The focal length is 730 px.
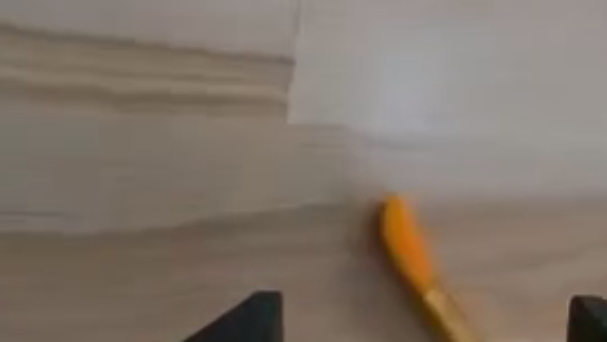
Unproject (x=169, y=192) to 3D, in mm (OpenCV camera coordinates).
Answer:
(-23, 4, 130)

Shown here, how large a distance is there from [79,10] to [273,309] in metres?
0.056

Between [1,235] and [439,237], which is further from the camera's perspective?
[439,237]

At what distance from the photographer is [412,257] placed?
0.145m

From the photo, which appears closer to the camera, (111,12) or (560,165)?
(111,12)

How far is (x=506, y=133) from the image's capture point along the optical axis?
0.493 ft

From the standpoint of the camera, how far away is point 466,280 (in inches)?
6.23

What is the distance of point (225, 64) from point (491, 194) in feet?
0.210

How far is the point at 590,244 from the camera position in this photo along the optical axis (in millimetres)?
167

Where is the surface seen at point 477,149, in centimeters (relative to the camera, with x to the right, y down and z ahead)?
(3.6, -0.4, 14.9)

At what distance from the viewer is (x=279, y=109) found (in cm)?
13.2

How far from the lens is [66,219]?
4.94 inches

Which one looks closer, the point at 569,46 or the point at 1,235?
the point at 1,235

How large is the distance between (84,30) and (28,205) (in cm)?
3.0

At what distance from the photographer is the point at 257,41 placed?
0.417ft

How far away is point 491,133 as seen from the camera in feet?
0.488

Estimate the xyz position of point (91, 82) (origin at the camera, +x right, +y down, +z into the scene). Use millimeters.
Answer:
(-34, -14, 120)

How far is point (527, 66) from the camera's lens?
147 mm

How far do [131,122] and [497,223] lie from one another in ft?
0.264

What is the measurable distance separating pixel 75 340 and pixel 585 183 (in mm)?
113
